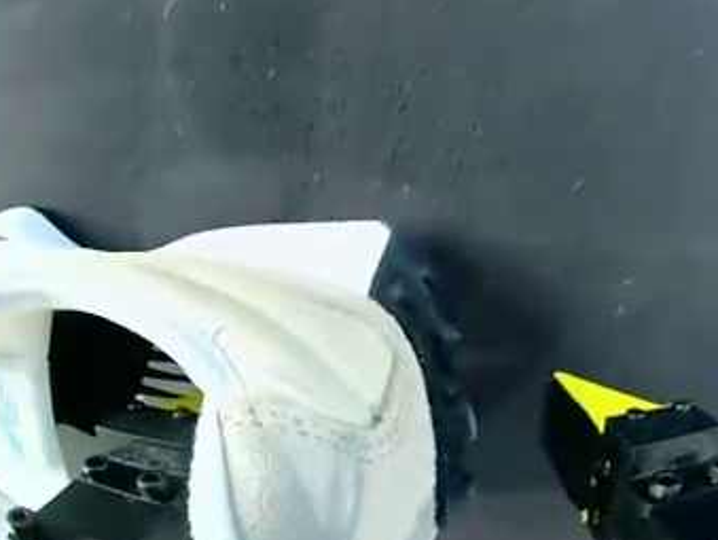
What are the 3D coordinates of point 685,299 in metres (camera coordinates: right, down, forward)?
(0.129, 0.016, 0.146)

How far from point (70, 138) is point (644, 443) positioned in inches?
8.36

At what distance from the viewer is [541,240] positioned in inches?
5.79

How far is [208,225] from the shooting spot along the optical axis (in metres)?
0.156

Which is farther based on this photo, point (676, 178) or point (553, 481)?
point (553, 481)

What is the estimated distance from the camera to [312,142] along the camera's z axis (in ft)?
0.488

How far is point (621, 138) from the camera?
0.457 feet

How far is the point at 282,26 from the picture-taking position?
14.3 centimetres

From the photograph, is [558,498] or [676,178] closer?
[676,178]

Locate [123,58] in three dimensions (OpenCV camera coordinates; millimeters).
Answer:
(-99, -81, 150)

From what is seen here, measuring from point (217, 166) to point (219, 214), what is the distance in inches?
0.68

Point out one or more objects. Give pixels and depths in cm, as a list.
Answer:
- white sneaker [236, 399]: 6.2 cm

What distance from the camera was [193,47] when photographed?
5.79 inches

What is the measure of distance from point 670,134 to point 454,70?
90 millimetres

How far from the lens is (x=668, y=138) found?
13.7 centimetres

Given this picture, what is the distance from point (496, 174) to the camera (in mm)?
145

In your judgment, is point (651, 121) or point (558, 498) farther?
point (558, 498)

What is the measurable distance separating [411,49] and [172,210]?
4.11 inches
